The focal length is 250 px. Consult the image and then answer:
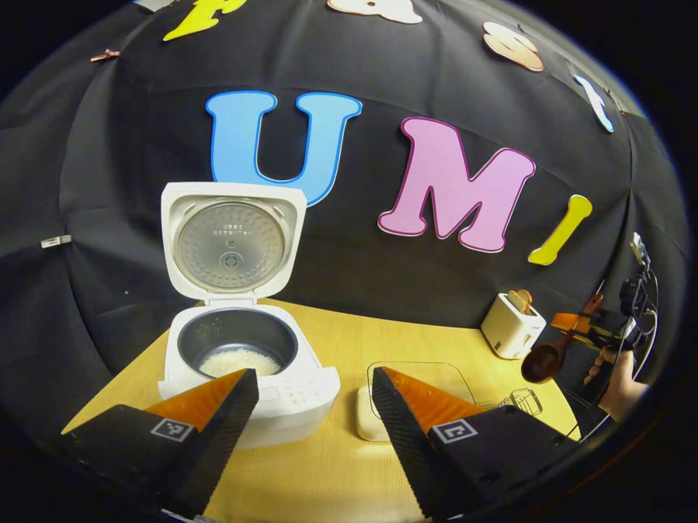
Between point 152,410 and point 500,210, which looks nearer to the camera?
point 152,410

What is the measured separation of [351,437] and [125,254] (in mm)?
798

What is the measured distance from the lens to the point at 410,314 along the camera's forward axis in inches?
29.25

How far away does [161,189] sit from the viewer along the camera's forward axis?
0.476 m

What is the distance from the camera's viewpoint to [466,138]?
1.400ft

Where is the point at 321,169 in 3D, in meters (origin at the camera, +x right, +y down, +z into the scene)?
(-0.052, -0.216, 0.480)

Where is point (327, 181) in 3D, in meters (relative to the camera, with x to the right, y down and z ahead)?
(-0.042, -0.189, 0.496)

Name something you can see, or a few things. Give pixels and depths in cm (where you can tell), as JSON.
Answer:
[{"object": "inner pot", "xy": [240, 358], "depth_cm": 43.7}, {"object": "clear container", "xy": [434, 373]}, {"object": "spoon", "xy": [544, 360]}, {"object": "white rice cooker", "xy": [289, 419], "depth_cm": 22.2}, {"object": "small glass", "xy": [524, 401]}, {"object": "white toaster", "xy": [512, 327], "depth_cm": 60.5}]

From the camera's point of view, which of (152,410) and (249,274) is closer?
(152,410)

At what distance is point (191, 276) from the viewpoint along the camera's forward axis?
0.381 metres

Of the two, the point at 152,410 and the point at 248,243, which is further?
the point at 248,243

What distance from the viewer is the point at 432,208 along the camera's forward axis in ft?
1.722

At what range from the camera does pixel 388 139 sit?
17.43 inches

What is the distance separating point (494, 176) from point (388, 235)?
0.996 ft

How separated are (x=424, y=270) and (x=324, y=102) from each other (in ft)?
1.668

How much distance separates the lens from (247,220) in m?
0.378

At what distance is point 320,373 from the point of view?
0.928 ft

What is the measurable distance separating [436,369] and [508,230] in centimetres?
42.2
